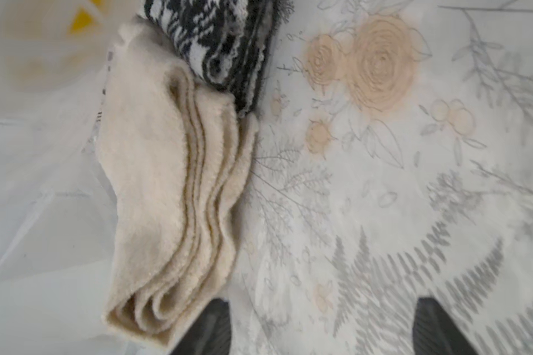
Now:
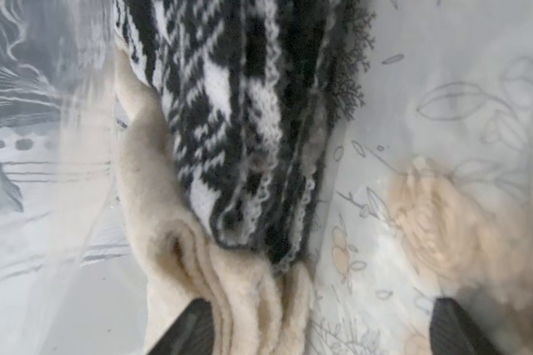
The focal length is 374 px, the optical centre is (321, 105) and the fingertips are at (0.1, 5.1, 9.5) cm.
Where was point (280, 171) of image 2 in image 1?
[245, 39]
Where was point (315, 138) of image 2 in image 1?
[265, 21]
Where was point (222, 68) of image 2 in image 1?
out of view
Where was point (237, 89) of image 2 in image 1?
out of view
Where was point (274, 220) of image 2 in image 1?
[238, 76]
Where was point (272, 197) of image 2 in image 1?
[239, 57]
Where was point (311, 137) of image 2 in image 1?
[264, 20]
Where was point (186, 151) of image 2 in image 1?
[186, 31]
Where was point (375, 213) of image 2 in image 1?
[297, 70]
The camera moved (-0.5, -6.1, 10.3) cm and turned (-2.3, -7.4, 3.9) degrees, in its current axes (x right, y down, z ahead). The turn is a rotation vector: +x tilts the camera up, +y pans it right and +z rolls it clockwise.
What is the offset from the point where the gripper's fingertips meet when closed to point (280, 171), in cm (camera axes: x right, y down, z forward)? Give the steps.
Match in image 1: (245, 39)
Lens distortion: small, but non-square pixels can throw off triangulation
Depth: about 11.9 cm
Right of the camera = (x - centre x) * depth / focal length = (280 - 321) * 11.9 / 374 = -1.3 cm
Down from the camera = (y - centre y) * depth / focal length = (171 - 105) * 11.9 / 374 = 2.1 cm
Offset = (right, down, depth) - fingertips = (-1.3, 2.1, 11.9) - (0.1, 5.1, 9.5) = (-1.4, -3.0, 2.4) cm
Between the fingers? no
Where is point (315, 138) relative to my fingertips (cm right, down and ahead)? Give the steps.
Match in image 1: (265, 21)
Lens distortion: small, but non-square pixels can throw off triangulation
Depth: about 13.0 cm
Right of the camera = (x - centre x) * depth / focal length = (315 - 321) * 13.0 / 374 = -0.2 cm
Down from the camera = (y - centre y) * depth / focal length = (138 - 105) * 13.0 / 374 = 1.1 cm
Offset = (right, down, depth) - fingertips = (-0.2, 1.1, 13.0) - (0.1, 5.1, 9.5) = (-0.3, -4.0, 3.5) cm
Between the fingers? no
